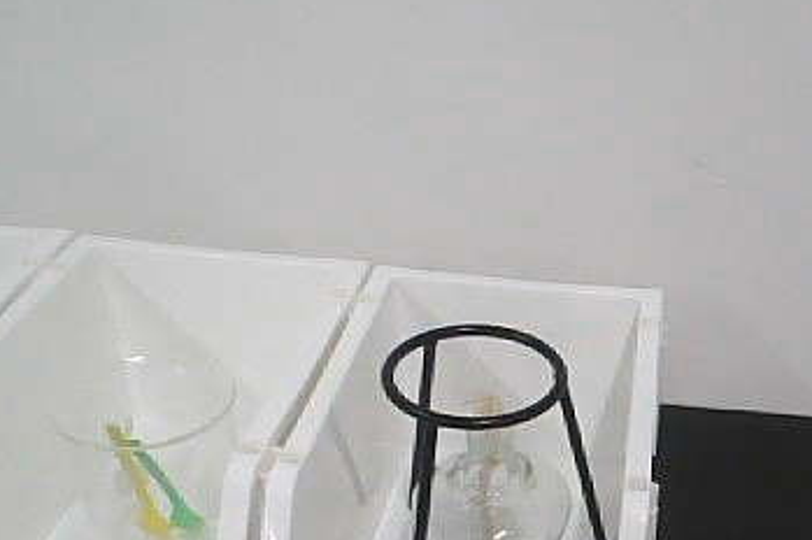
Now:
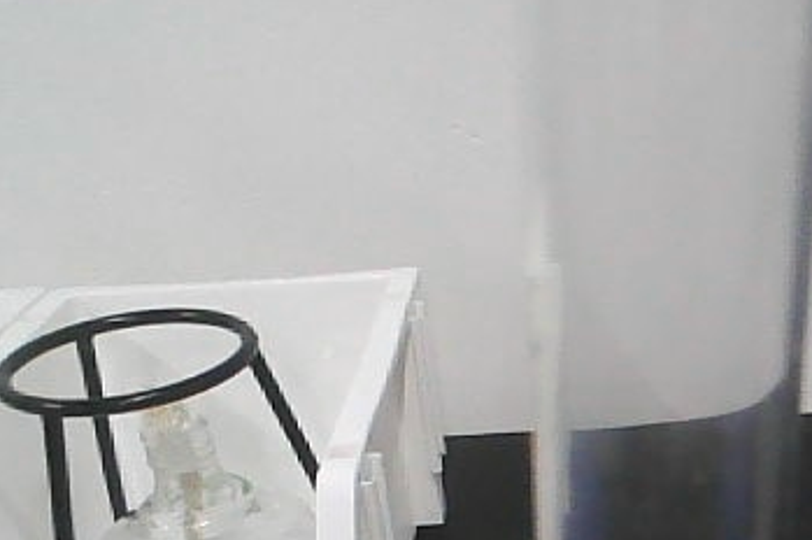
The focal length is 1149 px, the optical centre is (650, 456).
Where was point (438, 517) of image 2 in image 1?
hidden
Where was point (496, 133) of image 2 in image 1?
[733, 173]
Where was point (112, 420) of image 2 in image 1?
[464, 424]
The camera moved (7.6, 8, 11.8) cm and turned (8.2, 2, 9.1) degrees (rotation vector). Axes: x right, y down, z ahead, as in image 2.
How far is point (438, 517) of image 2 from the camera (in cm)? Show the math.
Same point in image 1: hidden, so can't triangulate
Depth by eye ≈ 51.3 cm
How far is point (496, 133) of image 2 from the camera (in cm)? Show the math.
Same point in image 1: (733, 173)
Lens distortion: small
Corrected for the turn = (733, 173) rotated by (-8.2, -2, -9.1) degrees = (660, 336)
Disparity in y = 336 - 133 = 203 px
Pixels from centre = 336 - 456 = -120 px
Depth = (focal length · move down - pixels from centre · move ahead) / disparity = (1149 · 8 - (-120) · 11.8) / 203 = (9192 - (-1416)) / 203 = 10608 / 203 = 52.3 cm
